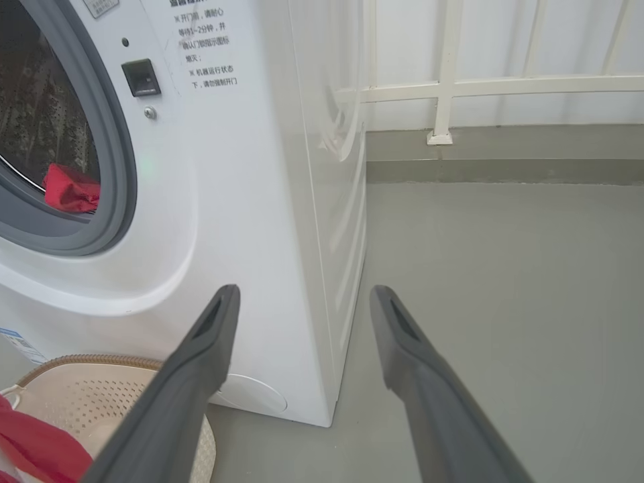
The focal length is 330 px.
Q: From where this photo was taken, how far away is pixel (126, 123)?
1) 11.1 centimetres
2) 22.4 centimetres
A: 2
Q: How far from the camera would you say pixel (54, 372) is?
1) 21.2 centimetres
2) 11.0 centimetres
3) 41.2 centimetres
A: 3
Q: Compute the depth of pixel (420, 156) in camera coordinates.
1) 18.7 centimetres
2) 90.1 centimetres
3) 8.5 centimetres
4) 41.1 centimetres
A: 2
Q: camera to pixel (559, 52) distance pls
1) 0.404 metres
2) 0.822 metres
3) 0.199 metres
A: 2
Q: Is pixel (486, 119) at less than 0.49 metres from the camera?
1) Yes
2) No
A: 2
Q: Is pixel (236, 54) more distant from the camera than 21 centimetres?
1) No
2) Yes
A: 1
